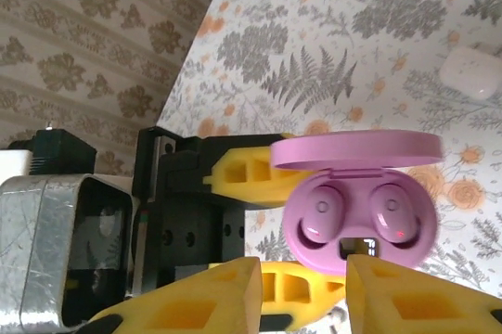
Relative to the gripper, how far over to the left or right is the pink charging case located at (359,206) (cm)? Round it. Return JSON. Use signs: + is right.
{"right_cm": 2}
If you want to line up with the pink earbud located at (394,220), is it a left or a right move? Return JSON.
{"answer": "right"}
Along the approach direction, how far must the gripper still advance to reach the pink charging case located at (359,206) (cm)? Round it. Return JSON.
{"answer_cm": 4}
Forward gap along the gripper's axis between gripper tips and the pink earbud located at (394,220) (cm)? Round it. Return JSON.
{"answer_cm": 3}
